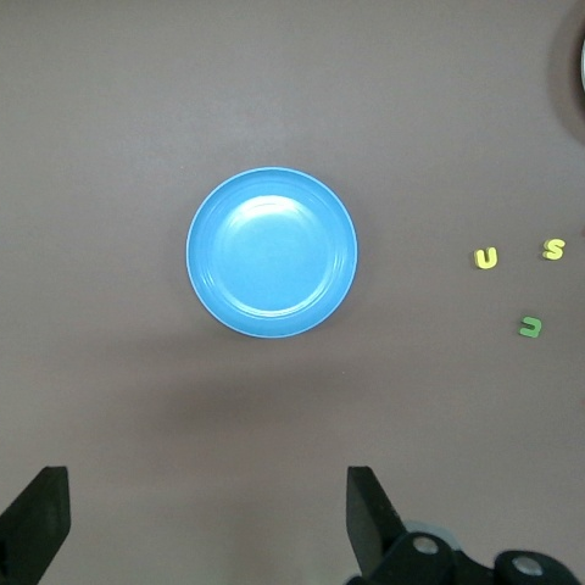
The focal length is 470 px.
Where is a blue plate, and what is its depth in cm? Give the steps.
Position in the image: (272, 252)
Endpoints: (185, 252), (358, 252)
Span in the image = 358 - 185 = 173 px
True span ≈ 19.9 cm
Depth = focal length × true span / span in the image = 470 × 19.9 / 173 = 54.1 cm
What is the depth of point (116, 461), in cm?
61.4
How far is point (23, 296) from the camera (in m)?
0.579
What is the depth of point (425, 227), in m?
0.565
